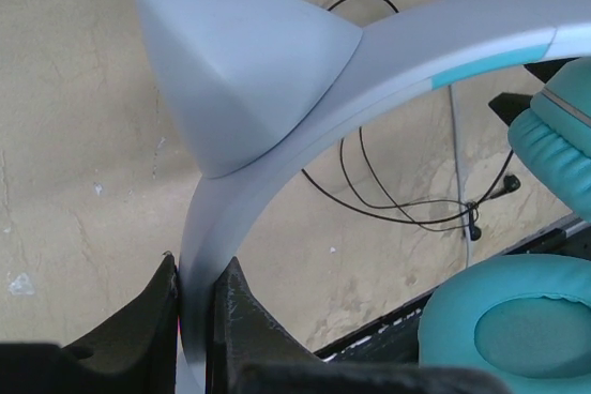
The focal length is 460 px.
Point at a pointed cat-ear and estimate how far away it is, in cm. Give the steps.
Position in the image: (242, 57)
Endpoints: (160, 87), (311, 4)
Span in pixels = sqrt((311 - 160)^2 + (87 - 4)^2) = 172 px
True span: about 3.8 cm
Depth = focal length * true span / span in pixels = 460 * 3.8 / 172 = 10.2 cm
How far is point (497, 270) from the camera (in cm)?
18.6
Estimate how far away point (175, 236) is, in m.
0.35
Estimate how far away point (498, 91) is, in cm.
43.8
